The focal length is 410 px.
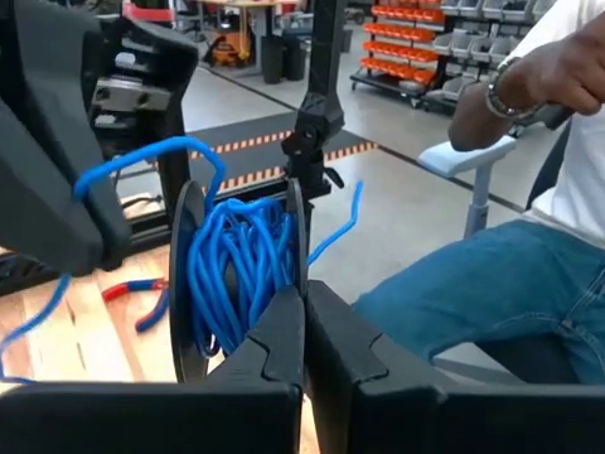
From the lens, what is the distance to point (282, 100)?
395.2cm

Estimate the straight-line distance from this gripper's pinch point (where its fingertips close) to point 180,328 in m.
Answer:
0.037

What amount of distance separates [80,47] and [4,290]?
19.93 inches

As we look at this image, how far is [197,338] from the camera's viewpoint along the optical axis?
0.121 metres

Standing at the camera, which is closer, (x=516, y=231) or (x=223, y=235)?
(x=223, y=235)

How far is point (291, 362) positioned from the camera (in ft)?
0.208

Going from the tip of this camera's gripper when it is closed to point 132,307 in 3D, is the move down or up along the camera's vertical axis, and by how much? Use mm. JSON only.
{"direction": "down", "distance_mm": 80}

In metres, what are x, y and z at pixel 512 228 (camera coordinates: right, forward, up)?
(0.419, 0.857, -0.004)

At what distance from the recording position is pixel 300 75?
4.463m

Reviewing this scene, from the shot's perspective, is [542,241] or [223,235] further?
[542,241]

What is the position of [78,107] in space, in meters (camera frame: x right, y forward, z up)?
(-0.063, 0.109, 0.033)

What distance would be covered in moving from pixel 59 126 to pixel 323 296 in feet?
0.262

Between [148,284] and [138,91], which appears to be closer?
[138,91]

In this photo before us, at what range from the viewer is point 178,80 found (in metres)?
0.171

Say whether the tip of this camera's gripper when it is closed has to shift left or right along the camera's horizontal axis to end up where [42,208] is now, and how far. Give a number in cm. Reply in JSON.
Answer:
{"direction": "left", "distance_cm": 5.7}

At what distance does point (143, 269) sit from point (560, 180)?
795mm

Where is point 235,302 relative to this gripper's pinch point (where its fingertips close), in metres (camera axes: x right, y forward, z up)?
(-0.021, 0.014, -0.003)

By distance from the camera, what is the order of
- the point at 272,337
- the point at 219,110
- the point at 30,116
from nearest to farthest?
the point at 272,337 → the point at 30,116 → the point at 219,110

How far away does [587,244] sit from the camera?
0.797 metres

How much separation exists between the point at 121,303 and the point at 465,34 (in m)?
3.487

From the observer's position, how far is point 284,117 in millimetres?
3482

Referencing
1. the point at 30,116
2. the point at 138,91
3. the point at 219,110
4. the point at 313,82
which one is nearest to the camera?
the point at 30,116

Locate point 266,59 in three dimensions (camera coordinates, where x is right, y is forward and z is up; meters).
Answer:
(-0.386, 4.270, 1.749)

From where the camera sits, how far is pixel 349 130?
10.596 feet

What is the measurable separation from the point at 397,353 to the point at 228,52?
16.949 feet

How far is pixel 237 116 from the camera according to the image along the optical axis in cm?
348.4
